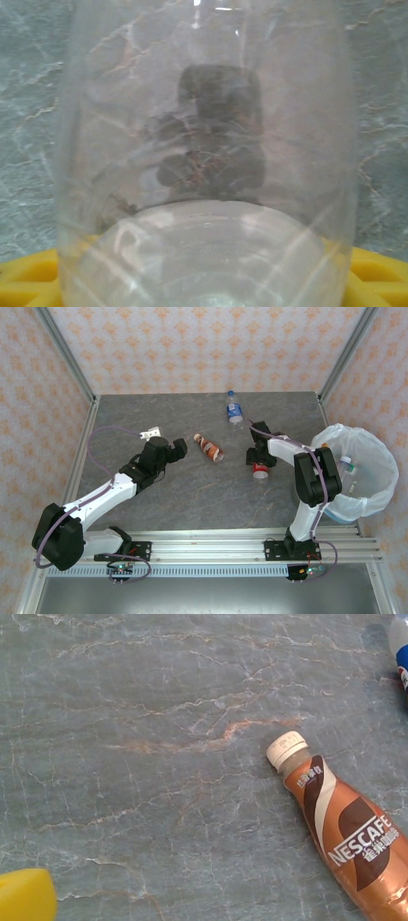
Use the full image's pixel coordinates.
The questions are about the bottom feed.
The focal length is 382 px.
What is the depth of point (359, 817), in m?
0.263
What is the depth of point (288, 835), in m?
0.295
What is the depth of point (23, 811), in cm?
22.9
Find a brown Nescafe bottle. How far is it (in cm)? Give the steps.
Pixel: (359, 848)
Edges: (323, 858), (381, 810)
Size in pixels = sqrt((381 - 323)^2 + (858 - 810)^2) = 75 px
Actual size ≈ 5.4 cm
Distance = focal length * actual size / size in pixels = 382 * 5.4 / 75 = 27.5 cm
